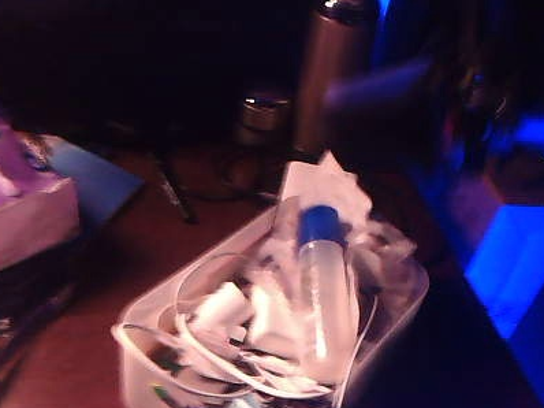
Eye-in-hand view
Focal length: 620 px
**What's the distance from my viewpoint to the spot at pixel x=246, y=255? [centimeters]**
51.0 cm

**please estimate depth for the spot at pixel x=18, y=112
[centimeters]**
72.0 cm

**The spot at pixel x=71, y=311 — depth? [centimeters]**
54.0 cm

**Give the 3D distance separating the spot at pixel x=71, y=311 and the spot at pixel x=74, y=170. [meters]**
0.174 m

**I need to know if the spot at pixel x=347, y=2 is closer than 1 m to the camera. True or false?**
true

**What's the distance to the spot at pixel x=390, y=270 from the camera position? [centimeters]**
49.9 cm

